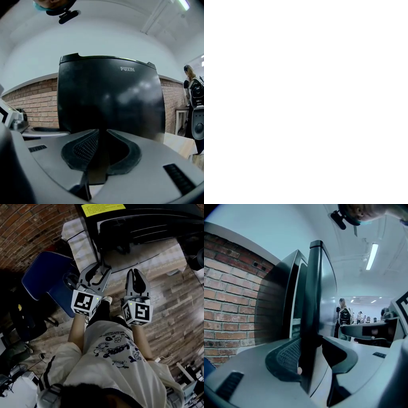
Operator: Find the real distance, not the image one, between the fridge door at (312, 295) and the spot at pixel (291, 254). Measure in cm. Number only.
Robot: 16.7
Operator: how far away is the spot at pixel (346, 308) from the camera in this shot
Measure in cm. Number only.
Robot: 134.4
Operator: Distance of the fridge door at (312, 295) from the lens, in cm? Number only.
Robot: 9.5
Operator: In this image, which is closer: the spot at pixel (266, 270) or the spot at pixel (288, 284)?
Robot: spot at pixel (288, 284)
